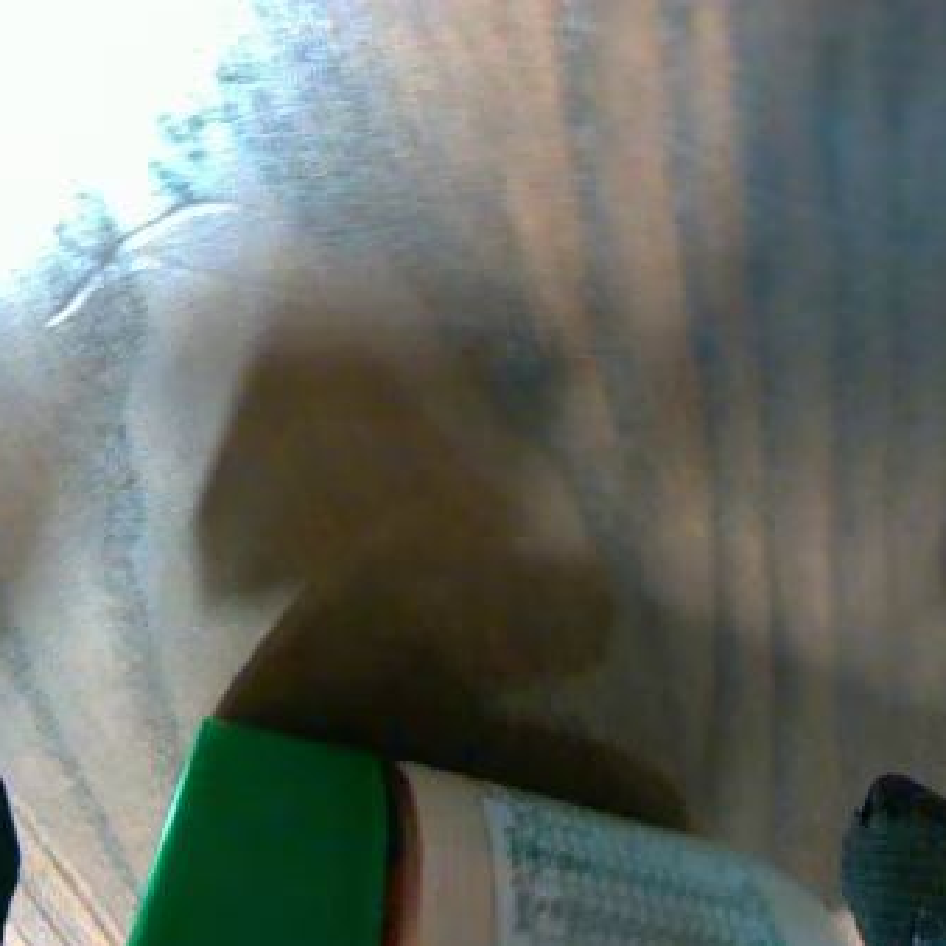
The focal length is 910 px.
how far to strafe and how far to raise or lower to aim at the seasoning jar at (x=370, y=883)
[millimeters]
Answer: 5 mm left / 6 mm down.
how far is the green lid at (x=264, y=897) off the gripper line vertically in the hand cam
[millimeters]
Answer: 4 mm down.
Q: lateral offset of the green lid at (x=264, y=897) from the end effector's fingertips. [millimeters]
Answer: 15 mm left.
